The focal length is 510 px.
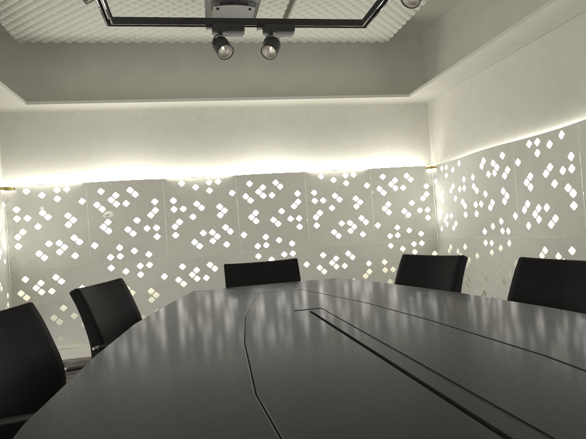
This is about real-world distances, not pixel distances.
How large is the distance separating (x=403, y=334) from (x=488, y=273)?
9.66ft

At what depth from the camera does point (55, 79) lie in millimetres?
4163

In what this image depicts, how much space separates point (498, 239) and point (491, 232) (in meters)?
0.10

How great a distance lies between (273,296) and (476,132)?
2.68 metres

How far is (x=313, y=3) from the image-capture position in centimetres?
356

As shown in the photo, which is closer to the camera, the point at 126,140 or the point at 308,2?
the point at 308,2

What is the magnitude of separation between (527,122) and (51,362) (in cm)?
316

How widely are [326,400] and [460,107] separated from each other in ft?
12.7

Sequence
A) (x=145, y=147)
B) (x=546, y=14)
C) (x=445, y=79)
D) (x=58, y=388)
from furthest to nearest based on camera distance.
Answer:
(x=145, y=147), (x=445, y=79), (x=546, y=14), (x=58, y=388)

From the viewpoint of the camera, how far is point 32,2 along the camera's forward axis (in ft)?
10.7

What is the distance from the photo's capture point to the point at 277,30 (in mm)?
2811

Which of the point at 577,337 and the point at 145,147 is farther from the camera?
the point at 145,147

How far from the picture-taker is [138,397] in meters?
0.84

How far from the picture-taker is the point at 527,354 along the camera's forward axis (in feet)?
3.07

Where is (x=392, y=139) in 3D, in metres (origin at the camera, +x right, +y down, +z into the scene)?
(0.93, -0.75, 4.70)

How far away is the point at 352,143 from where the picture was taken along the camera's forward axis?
15.2 feet

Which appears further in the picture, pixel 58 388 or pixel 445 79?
pixel 445 79

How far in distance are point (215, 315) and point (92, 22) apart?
288 centimetres

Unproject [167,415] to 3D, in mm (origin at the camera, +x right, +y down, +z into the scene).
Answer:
(-184, 288, 745)

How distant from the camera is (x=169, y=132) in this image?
14.2ft

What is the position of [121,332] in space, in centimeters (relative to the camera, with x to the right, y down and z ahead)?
(-70, 47, 208)

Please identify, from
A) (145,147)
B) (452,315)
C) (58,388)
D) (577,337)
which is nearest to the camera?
(577,337)

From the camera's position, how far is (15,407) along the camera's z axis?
1.27 metres
